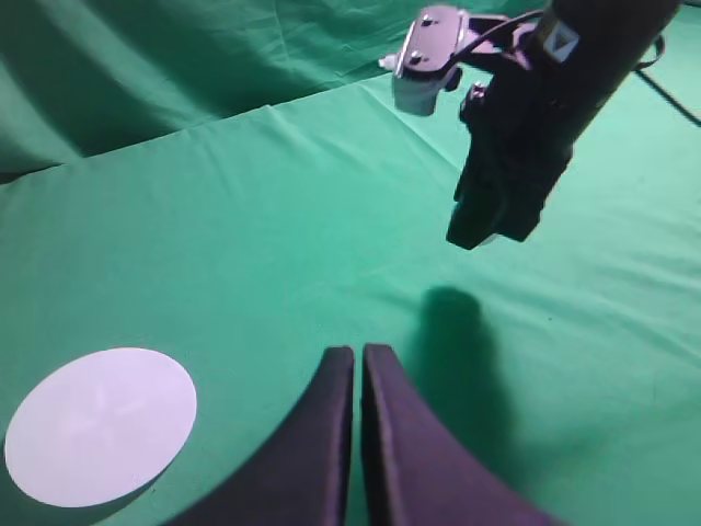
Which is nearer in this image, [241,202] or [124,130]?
[241,202]

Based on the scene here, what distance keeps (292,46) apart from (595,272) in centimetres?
50.5

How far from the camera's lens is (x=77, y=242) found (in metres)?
0.535

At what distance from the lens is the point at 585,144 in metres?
0.577

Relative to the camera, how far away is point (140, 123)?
27.47 inches

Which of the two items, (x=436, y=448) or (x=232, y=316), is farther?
(x=232, y=316)

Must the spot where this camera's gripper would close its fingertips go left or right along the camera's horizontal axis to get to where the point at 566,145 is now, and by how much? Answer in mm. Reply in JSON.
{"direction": "right", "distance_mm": 118}

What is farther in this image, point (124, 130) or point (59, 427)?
point (124, 130)

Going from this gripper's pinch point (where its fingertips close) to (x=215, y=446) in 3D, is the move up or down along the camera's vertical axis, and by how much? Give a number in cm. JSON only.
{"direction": "down", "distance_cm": 9.8}

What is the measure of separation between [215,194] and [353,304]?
22.9 cm

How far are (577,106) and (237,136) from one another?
1.559 feet

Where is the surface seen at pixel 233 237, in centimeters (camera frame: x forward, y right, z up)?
(51.7, -11.2, 0.7)

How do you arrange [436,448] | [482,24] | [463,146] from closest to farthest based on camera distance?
[436,448], [482,24], [463,146]

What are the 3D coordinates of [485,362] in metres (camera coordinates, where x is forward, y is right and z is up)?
(0.377, 0.094, -0.082)

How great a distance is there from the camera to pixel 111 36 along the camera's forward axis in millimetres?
639

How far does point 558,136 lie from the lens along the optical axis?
0.297m

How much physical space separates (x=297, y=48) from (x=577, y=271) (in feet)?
1.627

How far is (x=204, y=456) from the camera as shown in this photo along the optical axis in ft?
1.132

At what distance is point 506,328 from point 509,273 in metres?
0.060

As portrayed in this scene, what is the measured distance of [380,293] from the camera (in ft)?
1.441

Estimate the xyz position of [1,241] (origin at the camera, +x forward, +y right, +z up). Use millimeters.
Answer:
(549, -352, 3)

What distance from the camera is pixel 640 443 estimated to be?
0.322 metres

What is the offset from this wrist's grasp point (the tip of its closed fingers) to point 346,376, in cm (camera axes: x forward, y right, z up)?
(-2.0, -0.3, 0.7)

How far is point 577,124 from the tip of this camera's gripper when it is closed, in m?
0.228

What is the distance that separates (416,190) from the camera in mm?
546

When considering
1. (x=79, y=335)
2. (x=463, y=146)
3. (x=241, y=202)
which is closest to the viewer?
(x=79, y=335)

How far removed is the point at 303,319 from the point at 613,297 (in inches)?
9.32
